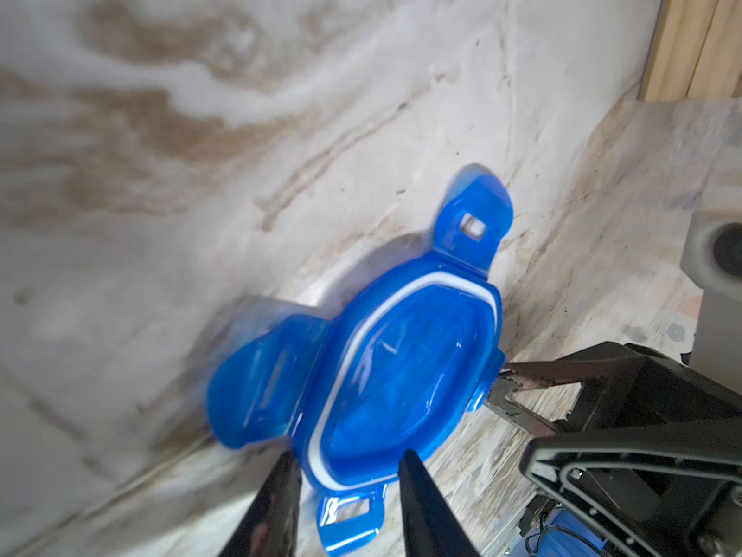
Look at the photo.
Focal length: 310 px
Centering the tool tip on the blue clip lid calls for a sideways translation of 0.4 cm right.
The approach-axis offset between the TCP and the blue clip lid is 0.8 cm.
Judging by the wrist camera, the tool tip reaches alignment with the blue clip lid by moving up.
